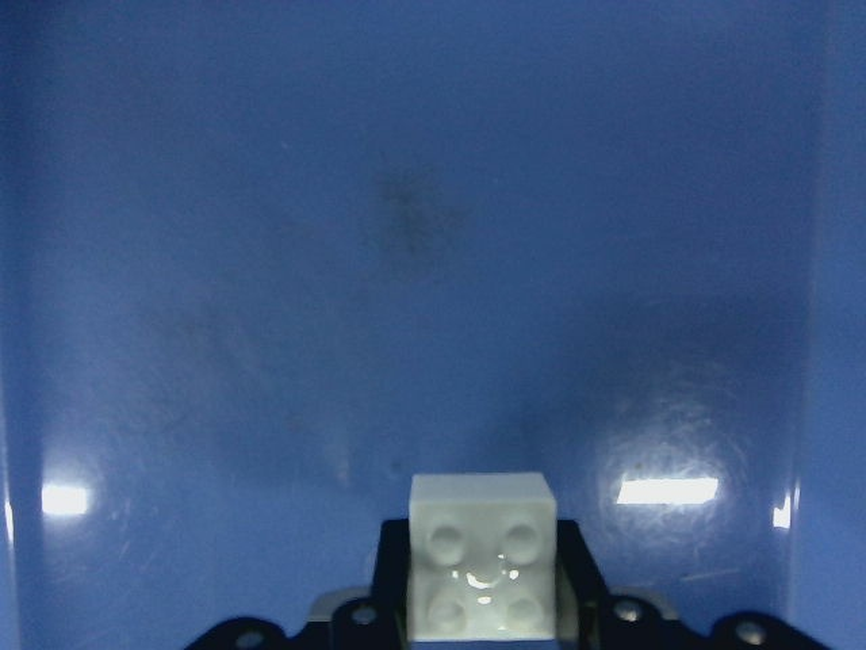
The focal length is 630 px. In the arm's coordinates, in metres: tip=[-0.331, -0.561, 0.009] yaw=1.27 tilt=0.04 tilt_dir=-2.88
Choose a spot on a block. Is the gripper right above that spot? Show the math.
Block: at (482, 528)
Going straight down, the gripper lands at: (485, 552)
Error right in the picture ~ -0.002 m
Error up in the picture ~ 0.018 m
Picture right, in the arm's axes = (cos(yaw), sin(yaw)) = (cos(1.27), sin(1.27)) = (0.296, 0.955)
Picture up, in the arm's axes = (-sin(yaw), cos(yaw)) = (-0.955, 0.296)
Move = error right * picture right + error up * picture up = -0.002 * (0.296, 0.955) + 0.018 * (-0.955, 0.296) = (-0.018, 0.003) m
Goal = tip + move = (-0.331, -0.561) + (-0.018, 0.003) = (-0.349, -0.558) m
Length of the move = sqrt((-0.018)**2 + 0.003**2) = 0.018 m
Lined up (within 0.02 m)? 0.018 < 0.02, so yes
